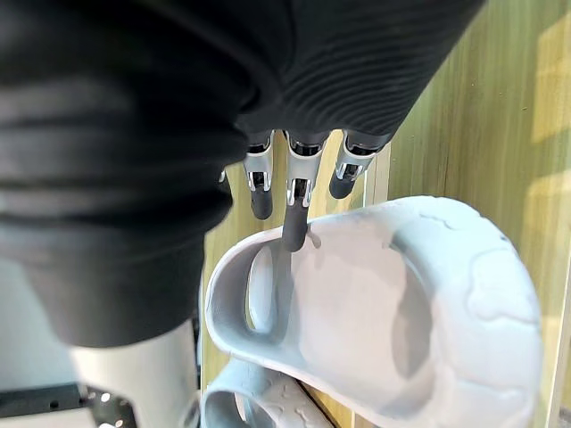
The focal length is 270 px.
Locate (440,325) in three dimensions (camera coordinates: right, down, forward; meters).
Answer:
(0.058, 0.035, 0.096)

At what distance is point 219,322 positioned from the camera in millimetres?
197

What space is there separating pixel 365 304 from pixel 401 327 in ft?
0.069

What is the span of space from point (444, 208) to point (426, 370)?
2.67 inches

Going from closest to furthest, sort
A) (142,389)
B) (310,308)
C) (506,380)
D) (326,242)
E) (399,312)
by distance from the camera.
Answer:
(142,389), (506,380), (399,312), (326,242), (310,308)

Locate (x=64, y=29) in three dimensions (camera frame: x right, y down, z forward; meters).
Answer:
(-0.025, -0.023, 0.030)

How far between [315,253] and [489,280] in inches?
3.55

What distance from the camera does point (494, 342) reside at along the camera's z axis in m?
0.090

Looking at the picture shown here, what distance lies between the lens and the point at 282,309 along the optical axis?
199 millimetres

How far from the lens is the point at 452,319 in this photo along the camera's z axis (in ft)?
0.308

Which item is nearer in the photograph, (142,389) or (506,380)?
(142,389)

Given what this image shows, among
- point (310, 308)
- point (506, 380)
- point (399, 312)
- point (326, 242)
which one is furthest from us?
point (310, 308)

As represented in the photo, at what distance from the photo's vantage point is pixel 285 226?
0.487ft

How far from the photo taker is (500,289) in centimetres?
9.2

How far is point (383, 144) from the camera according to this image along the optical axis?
100 mm

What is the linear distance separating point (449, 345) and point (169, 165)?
0.343ft

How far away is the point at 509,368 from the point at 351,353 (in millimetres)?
77

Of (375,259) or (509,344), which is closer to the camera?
(509,344)

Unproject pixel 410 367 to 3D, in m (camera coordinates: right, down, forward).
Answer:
(0.060, 0.065, 0.122)

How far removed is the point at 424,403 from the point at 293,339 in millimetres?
97

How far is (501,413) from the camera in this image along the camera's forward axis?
0.087 meters

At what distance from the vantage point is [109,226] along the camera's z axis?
43 millimetres

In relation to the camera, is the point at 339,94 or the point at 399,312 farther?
the point at 399,312
